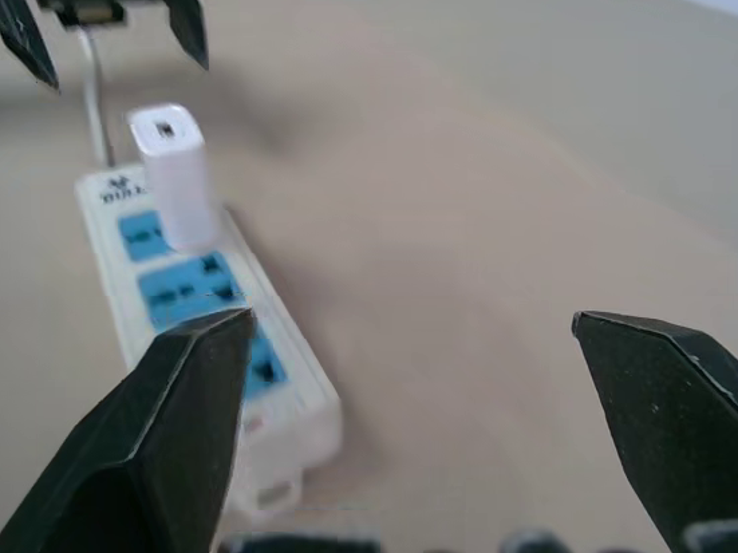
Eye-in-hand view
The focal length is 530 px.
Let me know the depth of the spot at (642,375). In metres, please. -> 0.08 m
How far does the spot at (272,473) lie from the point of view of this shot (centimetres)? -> 18 cm
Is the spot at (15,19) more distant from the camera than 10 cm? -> yep
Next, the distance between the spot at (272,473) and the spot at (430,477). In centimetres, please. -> 6 cm
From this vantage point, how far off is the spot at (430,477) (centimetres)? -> 19 cm
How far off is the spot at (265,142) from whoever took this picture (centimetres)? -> 35 cm
